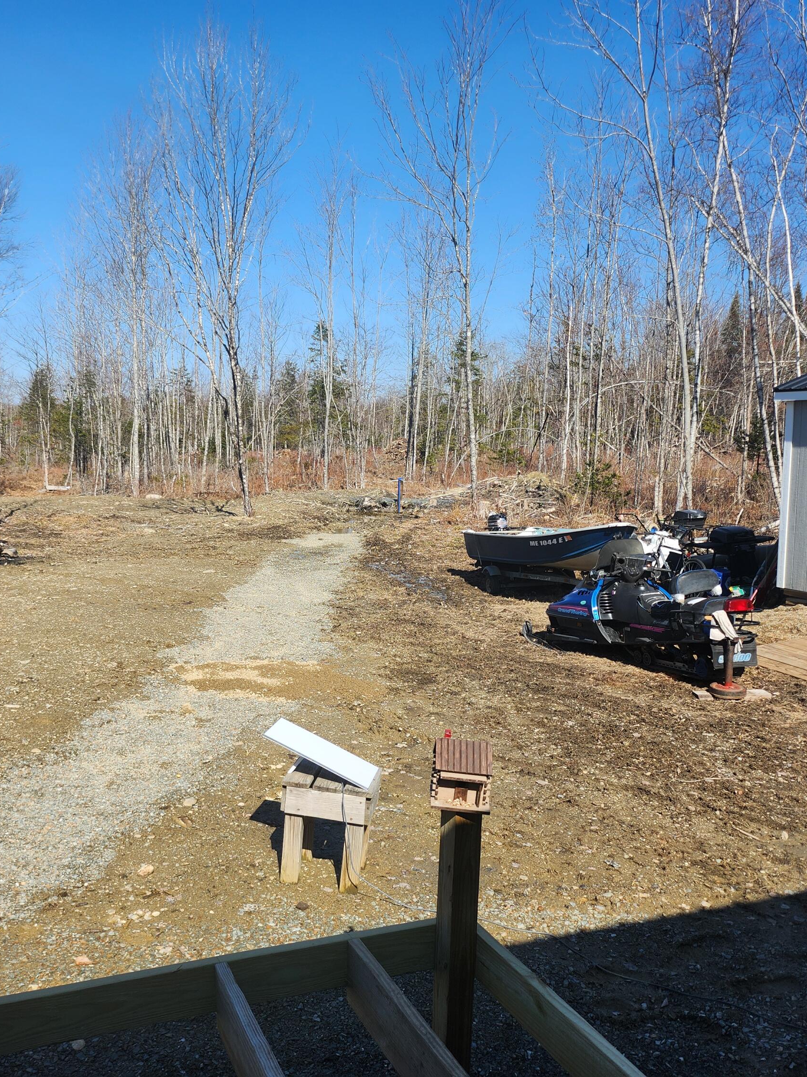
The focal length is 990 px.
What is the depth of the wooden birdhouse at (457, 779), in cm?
305.0
